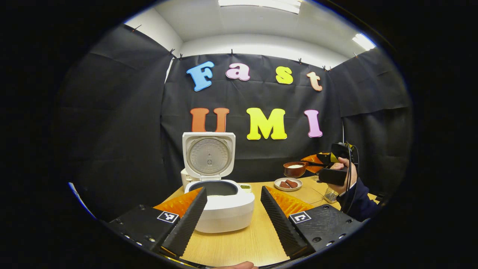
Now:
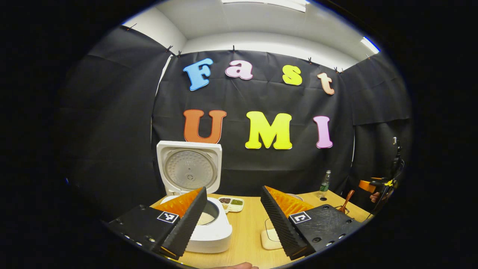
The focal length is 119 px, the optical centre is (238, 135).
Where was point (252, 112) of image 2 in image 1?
[251, 109]
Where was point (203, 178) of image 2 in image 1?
[219, 162]
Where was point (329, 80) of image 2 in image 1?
[317, 78]
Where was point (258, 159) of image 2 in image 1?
[258, 149]
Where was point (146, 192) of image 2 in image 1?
[158, 187]
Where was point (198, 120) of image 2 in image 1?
[204, 117]
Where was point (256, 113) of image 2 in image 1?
[254, 109]
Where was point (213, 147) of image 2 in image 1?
[229, 134]
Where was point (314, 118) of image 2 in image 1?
[305, 112]
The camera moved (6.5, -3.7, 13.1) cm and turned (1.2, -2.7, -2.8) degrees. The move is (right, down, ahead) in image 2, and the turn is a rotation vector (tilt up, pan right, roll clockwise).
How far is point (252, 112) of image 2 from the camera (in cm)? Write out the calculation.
Match in image 1: (251, 109)
Lens distortion: too large to triangulate
Estimated depth ≈ 85.4 cm
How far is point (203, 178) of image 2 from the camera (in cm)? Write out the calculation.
Match in image 1: (219, 162)
Lens distortion: too large to triangulate
Estimated depth ≈ 39.0 cm
